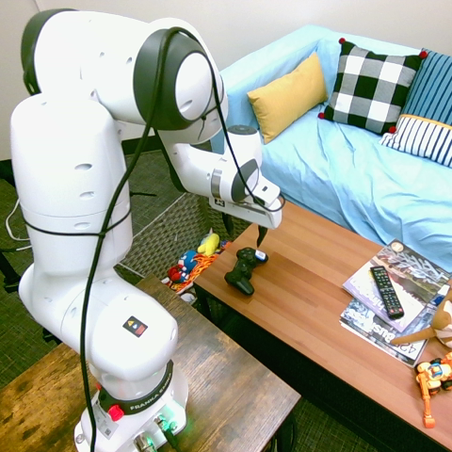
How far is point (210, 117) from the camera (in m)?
0.55
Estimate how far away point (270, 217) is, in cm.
91.3
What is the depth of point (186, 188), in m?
0.80
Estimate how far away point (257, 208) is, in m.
0.92
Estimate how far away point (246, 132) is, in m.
0.79
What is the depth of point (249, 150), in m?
0.79
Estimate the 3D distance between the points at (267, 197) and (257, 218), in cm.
8.5
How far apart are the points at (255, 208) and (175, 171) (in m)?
0.23
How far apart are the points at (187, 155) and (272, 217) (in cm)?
25.9
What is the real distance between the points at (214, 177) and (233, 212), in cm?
22.0
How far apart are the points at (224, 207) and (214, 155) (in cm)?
21.6
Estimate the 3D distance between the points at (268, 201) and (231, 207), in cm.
13.2
